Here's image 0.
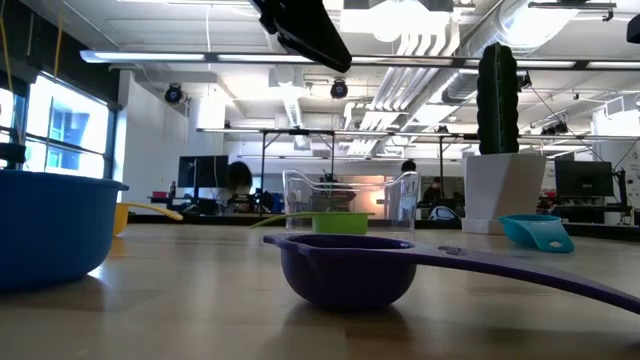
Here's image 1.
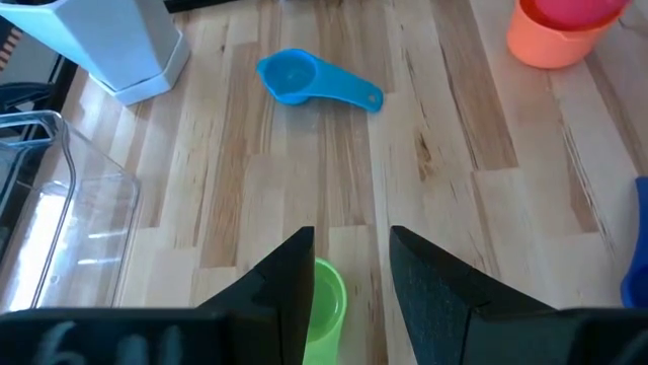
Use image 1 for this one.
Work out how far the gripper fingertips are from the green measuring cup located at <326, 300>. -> 0.184 m
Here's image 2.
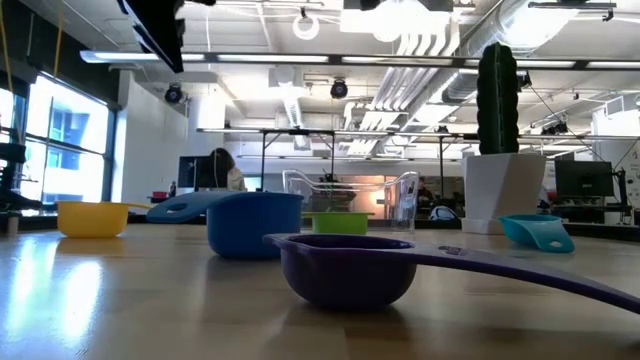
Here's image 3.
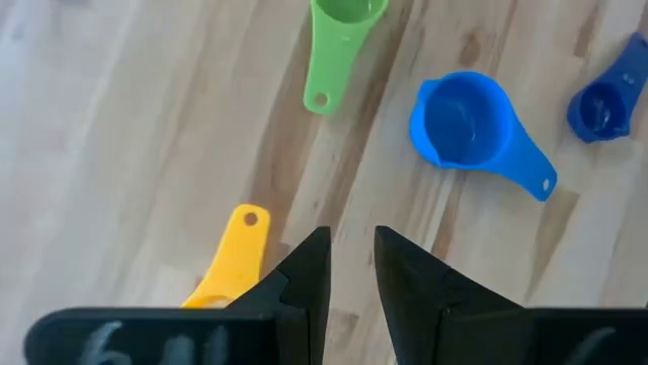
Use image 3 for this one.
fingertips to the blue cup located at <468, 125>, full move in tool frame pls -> 0.117 m to the right, 0.006 m up, 0.199 m forward
